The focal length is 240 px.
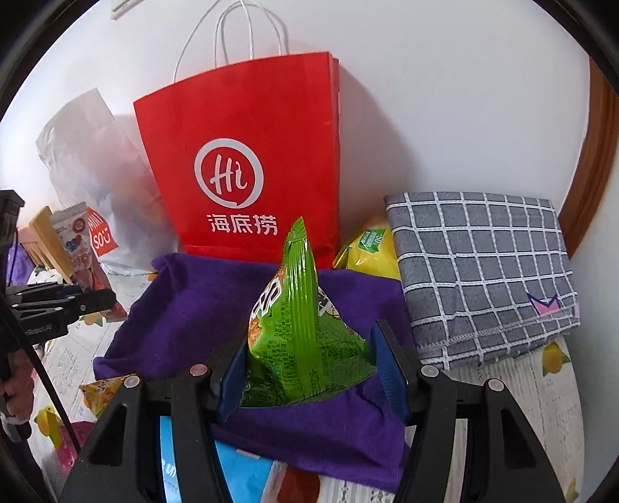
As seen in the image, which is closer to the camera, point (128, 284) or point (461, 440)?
point (461, 440)

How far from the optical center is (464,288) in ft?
0.792

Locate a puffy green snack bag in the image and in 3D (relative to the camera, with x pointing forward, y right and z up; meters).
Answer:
(298,333), at (0.085, -0.006, -0.026)

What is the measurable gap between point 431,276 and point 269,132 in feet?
0.737

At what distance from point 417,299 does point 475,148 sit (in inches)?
9.41

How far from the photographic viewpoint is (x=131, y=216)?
0.264 m

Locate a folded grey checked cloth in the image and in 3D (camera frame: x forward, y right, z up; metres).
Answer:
(484, 271), at (0.251, 0.218, -0.011)

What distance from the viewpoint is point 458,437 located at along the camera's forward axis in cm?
15.4

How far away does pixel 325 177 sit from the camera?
0.733 feet

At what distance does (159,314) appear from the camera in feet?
0.894

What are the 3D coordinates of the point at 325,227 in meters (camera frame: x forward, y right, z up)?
(0.264, 0.012, 0.040)

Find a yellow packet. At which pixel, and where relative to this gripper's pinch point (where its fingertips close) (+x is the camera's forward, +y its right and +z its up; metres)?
[371, 252], offset (0.160, 0.070, 0.050)

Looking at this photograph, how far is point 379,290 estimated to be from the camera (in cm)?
26.4

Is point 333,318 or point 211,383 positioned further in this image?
point 333,318

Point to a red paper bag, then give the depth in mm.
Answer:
(248, 155), 210 mm

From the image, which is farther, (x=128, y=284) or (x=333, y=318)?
(x=128, y=284)

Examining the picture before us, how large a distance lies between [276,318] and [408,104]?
11.93 inches

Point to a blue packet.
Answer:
(240, 476)

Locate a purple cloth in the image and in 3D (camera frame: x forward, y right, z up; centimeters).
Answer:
[186,321], at (27.2, -16.7, -7.6)

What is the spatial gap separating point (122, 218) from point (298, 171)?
0.857 feet

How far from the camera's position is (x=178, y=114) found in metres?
0.181

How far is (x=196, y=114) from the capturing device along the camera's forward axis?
0.182m

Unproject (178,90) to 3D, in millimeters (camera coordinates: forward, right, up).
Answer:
(163, -137, 173)
